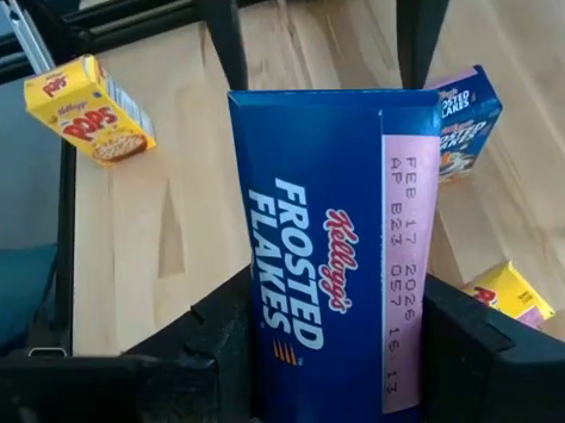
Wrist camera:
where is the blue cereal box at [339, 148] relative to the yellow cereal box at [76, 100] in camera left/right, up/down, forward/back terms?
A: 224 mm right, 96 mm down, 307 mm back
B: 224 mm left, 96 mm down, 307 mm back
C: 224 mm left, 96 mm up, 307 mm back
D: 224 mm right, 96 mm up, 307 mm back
A
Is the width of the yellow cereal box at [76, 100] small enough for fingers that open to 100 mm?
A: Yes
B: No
A
